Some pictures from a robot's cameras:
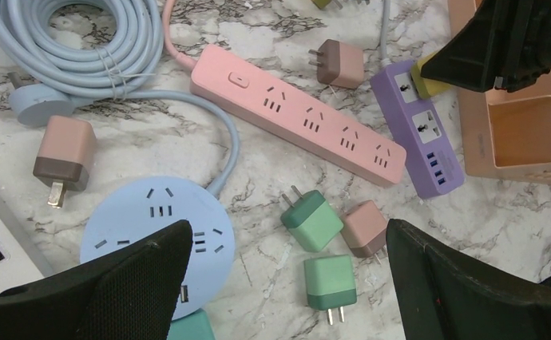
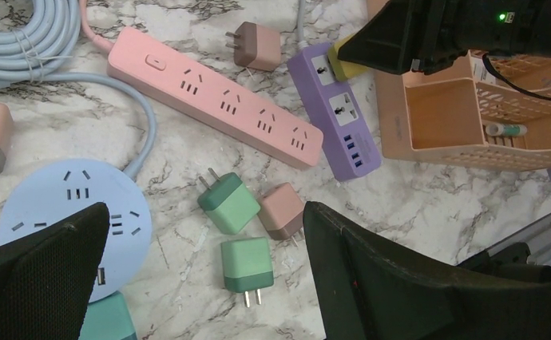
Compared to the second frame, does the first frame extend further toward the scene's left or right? Left
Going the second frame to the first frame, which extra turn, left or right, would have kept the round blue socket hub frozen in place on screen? Right
